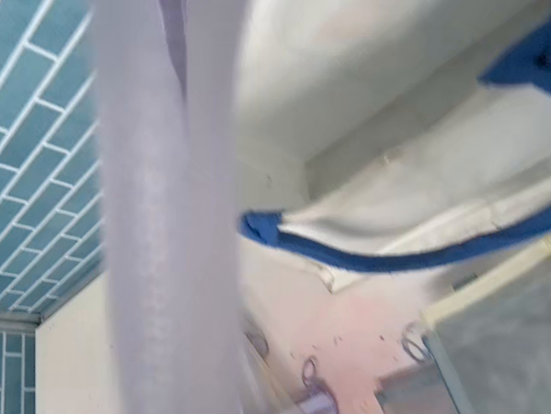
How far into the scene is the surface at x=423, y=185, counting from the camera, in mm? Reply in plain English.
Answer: The surface at x=423, y=185 sits 289 mm from the camera.
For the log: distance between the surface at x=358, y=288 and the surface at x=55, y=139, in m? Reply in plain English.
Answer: The 3D distance between the surface at x=358, y=288 and the surface at x=55, y=139 comes to 0.380 m.
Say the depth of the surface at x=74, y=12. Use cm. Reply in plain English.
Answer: Measured from the camera, the surface at x=74, y=12 is 42.2 cm away.
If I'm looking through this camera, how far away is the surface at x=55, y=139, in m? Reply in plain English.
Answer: The camera sees the surface at x=55, y=139 at a depth of 0.547 m.
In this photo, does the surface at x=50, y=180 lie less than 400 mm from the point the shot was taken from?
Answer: no
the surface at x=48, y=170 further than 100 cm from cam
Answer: no
